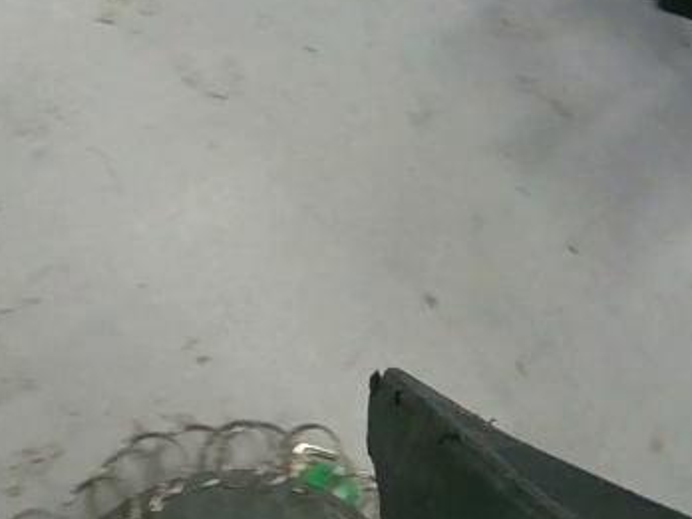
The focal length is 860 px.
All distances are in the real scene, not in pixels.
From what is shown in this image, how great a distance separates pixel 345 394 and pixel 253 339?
1.44 inches

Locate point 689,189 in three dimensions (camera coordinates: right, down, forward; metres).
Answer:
(0.147, -0.030, 0.419)

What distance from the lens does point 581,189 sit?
1.258 ft

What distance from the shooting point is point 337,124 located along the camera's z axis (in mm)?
328

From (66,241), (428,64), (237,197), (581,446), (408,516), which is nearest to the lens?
(408,516)

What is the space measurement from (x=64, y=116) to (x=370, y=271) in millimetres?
119

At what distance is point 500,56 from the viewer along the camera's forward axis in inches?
15.22

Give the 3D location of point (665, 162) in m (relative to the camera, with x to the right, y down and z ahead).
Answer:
(0.137, -0.043, 0.417)

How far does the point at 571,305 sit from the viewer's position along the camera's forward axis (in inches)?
14.09

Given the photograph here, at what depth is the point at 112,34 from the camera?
29.0 centimetres

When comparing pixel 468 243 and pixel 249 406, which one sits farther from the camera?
pixel 468 243

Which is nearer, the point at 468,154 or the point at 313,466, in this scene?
the point at 313,466

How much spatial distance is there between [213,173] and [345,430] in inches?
3.78

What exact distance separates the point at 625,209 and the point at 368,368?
154 mm

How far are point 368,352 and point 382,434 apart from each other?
0.157 metres

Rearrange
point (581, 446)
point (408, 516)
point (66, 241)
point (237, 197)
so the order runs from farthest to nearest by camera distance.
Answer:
point (581, 446)
point (237, 197)
point (66, 241)
point (408, 516)

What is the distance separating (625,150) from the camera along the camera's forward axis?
40.6 centimetres

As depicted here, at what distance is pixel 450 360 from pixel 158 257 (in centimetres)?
11.2

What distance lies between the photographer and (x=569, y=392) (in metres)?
0.343

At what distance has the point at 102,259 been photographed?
0.260 metres

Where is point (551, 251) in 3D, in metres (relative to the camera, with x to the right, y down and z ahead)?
(0.078, -0.003, 0.363)

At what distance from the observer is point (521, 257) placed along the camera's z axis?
353 mm
